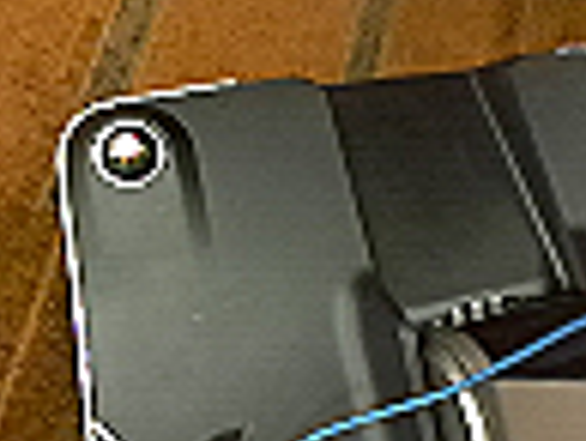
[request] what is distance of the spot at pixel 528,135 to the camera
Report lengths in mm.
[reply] around 519 mm
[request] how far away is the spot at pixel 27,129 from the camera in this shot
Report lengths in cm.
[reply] around 71 cm
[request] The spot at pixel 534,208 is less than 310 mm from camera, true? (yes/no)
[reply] no
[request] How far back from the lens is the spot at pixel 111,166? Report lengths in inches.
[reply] around 17 in
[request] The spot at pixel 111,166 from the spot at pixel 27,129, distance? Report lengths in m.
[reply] around 0.34 m
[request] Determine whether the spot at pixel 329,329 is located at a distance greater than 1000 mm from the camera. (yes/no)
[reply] no
